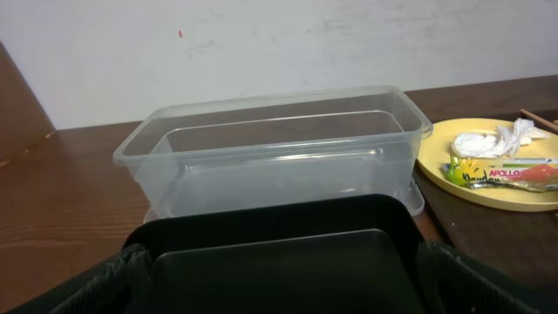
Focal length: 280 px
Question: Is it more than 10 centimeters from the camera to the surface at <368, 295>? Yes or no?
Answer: yes

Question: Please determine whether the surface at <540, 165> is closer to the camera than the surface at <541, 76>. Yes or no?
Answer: yes

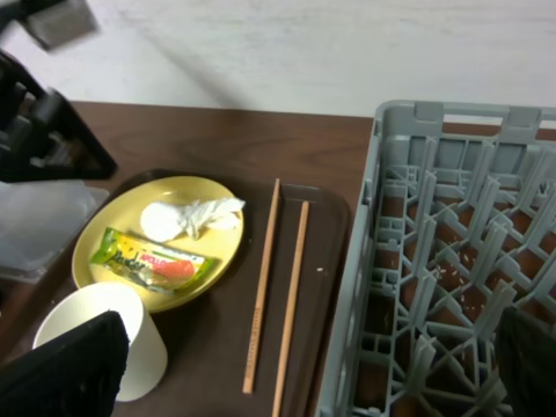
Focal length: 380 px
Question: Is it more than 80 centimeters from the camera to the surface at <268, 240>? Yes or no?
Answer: no

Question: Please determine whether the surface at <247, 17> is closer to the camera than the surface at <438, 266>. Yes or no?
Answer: no

